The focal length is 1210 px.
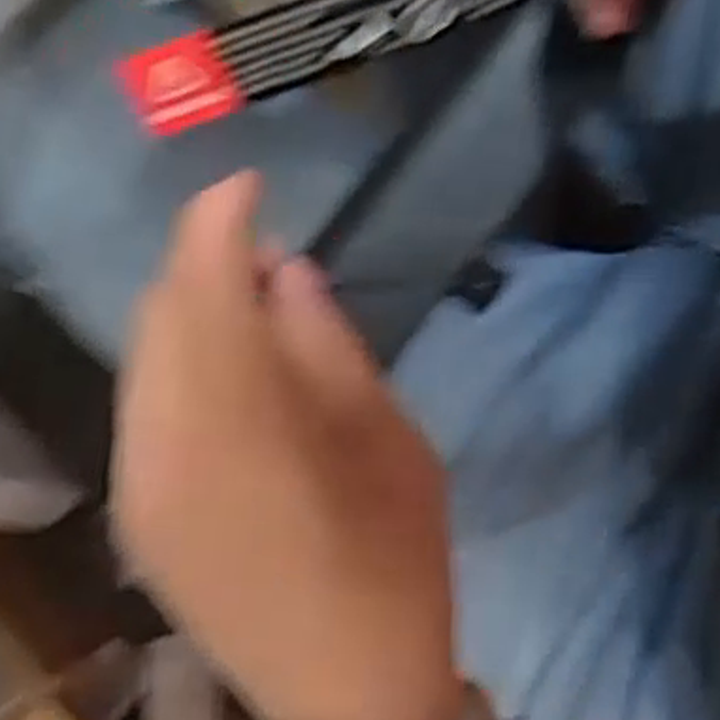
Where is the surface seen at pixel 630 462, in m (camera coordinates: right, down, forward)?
(0.098, 0.037, 0.443)

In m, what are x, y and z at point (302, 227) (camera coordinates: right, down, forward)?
(-0.028, -0.064, 0.584)

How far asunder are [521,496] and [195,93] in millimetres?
221

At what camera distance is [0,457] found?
3.137ft

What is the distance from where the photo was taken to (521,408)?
18.17 inches

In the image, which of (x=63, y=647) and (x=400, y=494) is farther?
(x=63, y=647)

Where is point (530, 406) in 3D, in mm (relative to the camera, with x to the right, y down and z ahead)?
(64, 17, 461)

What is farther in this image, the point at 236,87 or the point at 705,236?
the point at 705,236

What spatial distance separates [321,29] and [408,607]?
13.5cm

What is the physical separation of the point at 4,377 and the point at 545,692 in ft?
2.178

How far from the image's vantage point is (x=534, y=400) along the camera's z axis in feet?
1.513

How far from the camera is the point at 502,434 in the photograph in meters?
0.460

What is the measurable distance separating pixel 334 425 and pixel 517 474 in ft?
0.573

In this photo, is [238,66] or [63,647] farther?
[63,647]

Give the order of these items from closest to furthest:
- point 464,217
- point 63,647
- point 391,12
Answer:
point 391,12
point 464,217
point 63,647

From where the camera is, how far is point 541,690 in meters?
0.460

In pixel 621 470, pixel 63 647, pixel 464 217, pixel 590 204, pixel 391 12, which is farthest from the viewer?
pixel 63 647

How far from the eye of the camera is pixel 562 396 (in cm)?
45.9

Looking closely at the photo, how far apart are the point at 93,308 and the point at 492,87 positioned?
12.10 inches

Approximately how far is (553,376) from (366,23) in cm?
21.8

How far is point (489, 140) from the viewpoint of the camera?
1.086ft

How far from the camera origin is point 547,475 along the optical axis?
17.70 inches

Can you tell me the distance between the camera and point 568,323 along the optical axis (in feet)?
1.536
